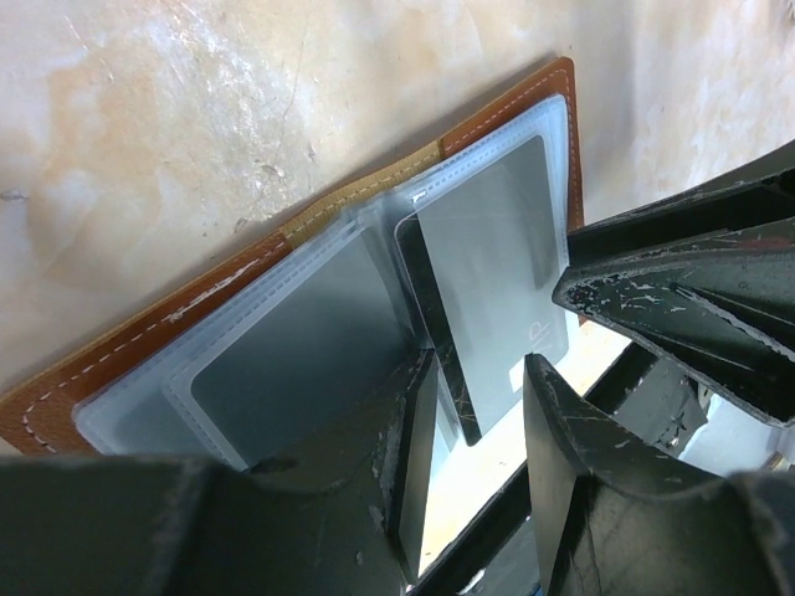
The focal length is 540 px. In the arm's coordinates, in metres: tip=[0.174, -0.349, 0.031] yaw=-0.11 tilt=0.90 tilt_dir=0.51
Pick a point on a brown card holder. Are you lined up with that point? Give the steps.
Brown card holder: at (32, 419)
Where the gripper would land if lowered straight down: (454, 357)
Offset right in the picture ≈ -0.092 m
Offset up in the picture ≈ 0.021 m (as if seen from straight overhead; perspective puts the point's pixel below the landing spot)
Picture right, in the arm's axes = (cos(yaw), sin(yaw)) = (cos(-0.11), sin(-0.11)) = (0.994, -0.110)
Picture up, in the arm's axes = (-sin(yaw), cos(yaw)) = (0.110, 0.994)
Move = offset right · picture right + offset up · picture up = -0.092 · (0.994, -0.110) + 0.021 · (0.110, 0.994) = (-0.089, 0.031) m
Goal = tip + move = (0.174, -0.349) + (-0.089, 0.031) = (0.085, -0.318) m
Distance to move = √((-0.089)² + 0.031²) = 0.094 m
Lined up (within 0.02 m)? 0.094 ≥ 0.02, so no
